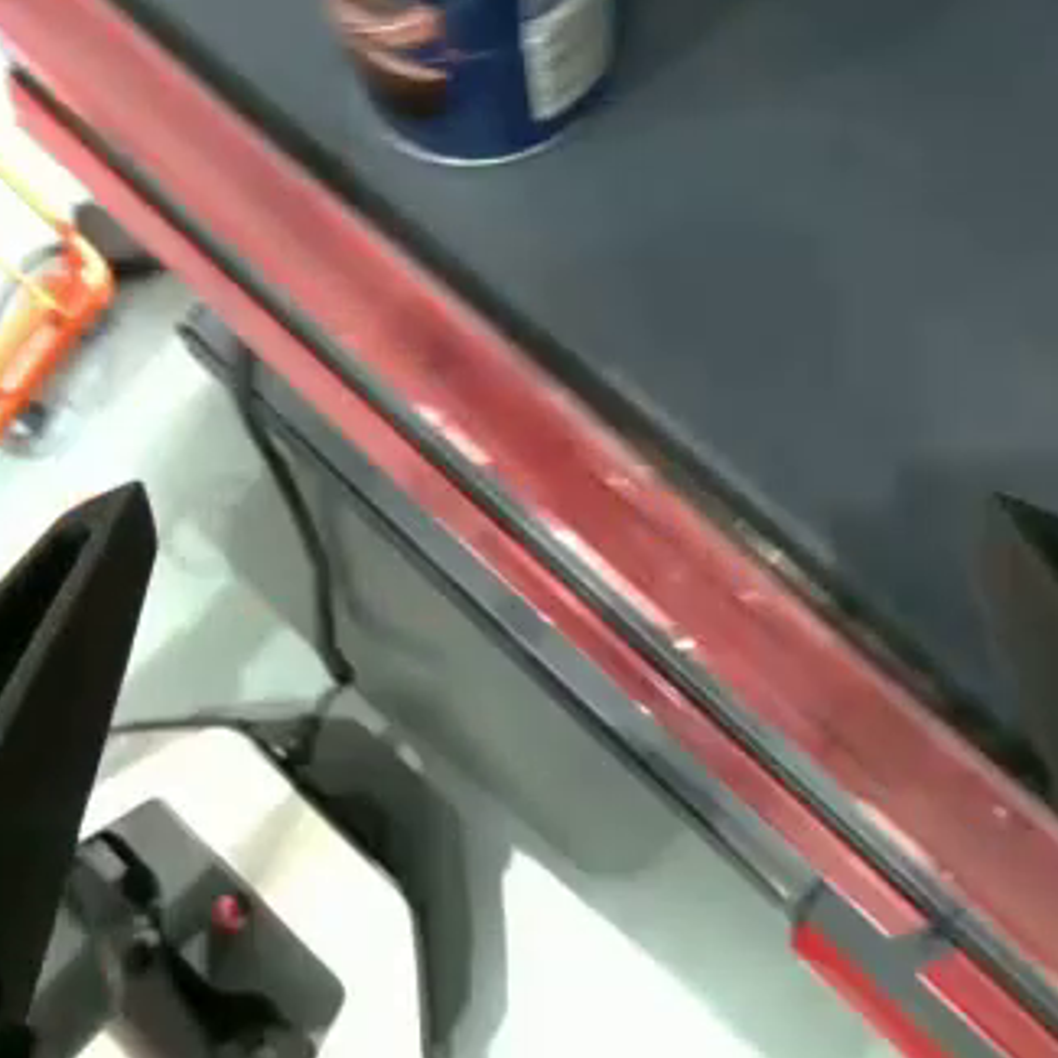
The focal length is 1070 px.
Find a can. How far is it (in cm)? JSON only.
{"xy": [480, 47], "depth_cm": 22.4}
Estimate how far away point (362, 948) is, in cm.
100.1
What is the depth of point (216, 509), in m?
1.27
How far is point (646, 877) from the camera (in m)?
1.08
